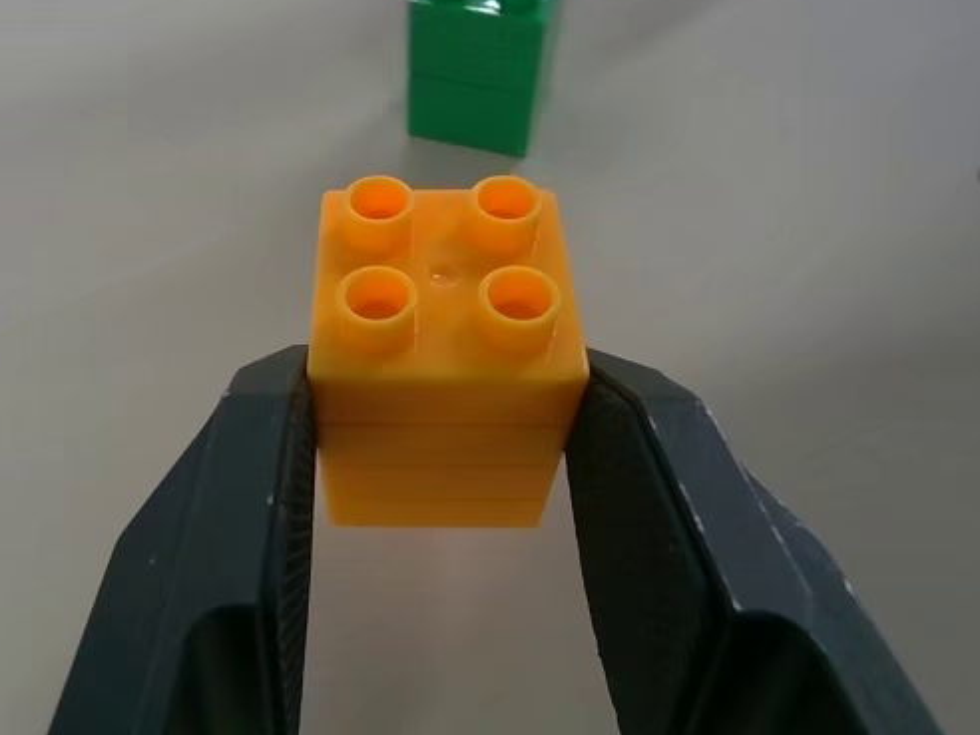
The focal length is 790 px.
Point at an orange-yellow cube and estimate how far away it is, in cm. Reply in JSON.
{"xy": [443, 351], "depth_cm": 9.1}
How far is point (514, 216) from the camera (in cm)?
10.4
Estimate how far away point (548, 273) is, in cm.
9.9
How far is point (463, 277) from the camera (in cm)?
9.8
